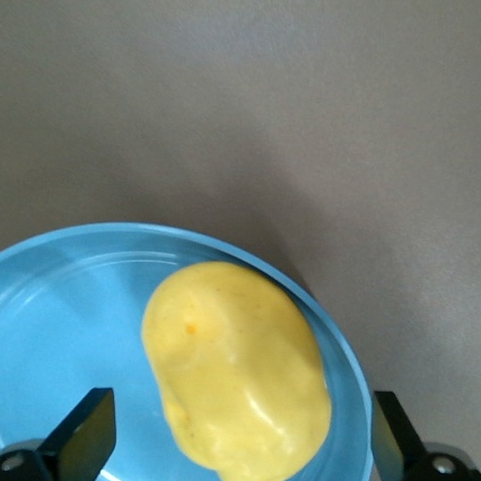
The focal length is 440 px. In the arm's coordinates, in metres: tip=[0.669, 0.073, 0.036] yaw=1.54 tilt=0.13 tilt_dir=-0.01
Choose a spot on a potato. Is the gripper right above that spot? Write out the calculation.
Potato: pixel (236, 376)
Spot straight below the gripper: (247, 400)
Offset right in the image: about -0.003 m
Offset up in the image: about 0.019 m
Image right, in the arm's axes = (cos(yaw), sin(yaw)) = (cos(1.54), sin(1.54)) = (0.031, 1.000)
Image up, in the arm's axes = (-sin(yaw), cos(yaw)) = (-1.000, 0.031)
Move = offset right * image right + offset up * image up = -0.003 * (0.031, 1.000) + 0.019 * (-1.000, 0.031) = (-0.019, -0.002) m
New position = tip + move = (0.669, 0.073) + (-0.019, -0.002) = (0.650, 0.071) m
Length of the move = sqrt((-0.019)^2 + (-0.002)^2) = 0.019 m
Lined up (within 0.02 m)? 0.019 < 0.02, so yes
